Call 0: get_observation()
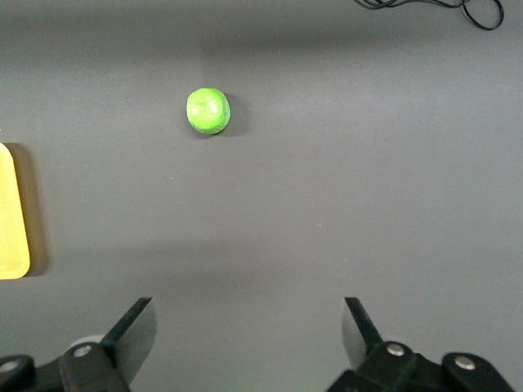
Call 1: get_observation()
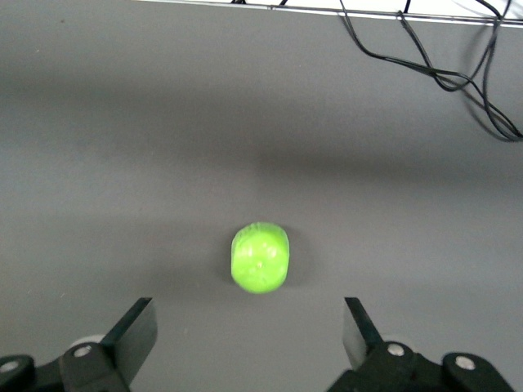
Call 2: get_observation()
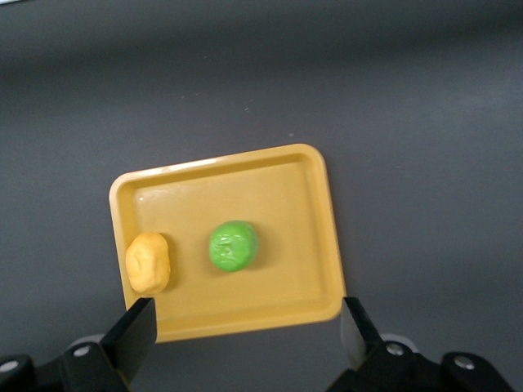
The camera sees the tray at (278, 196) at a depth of forty-eight centimetres.
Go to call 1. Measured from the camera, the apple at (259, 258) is thirty-two centimetres away.
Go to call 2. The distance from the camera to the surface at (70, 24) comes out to fifty-one centimetres.
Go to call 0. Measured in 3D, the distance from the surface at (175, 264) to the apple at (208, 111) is thirty-one centimetres.
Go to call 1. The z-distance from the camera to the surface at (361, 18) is thirty-eight centimetres.
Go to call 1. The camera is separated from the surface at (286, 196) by thirty-nine centimetres.
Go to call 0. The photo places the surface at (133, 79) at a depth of fifty-seven centimetres.
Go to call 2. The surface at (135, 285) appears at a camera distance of forty-four centimetres.
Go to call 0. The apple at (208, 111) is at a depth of fifty centimetres.
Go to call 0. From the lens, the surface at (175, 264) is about sixty-two centimetres away.
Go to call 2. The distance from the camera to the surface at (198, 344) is forty-nine centimetres.
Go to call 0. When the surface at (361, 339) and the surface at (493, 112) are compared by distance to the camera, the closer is the surface at (361, 339).
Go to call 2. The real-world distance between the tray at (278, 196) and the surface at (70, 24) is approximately forty-three centimetres.
